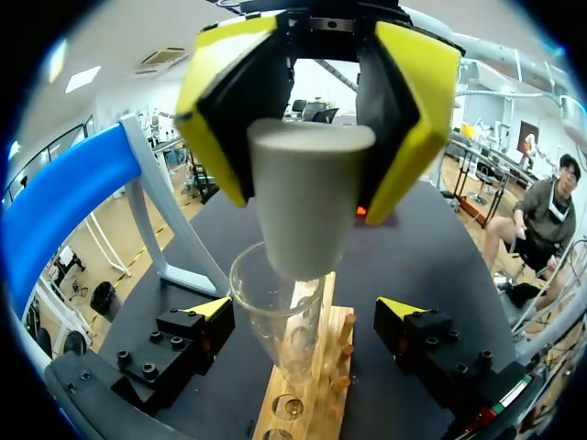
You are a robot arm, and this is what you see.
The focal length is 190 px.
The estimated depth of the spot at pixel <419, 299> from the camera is 24.2cm.
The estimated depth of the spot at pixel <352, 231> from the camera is 37.6cm.
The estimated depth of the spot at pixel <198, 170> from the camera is 220.8cm.
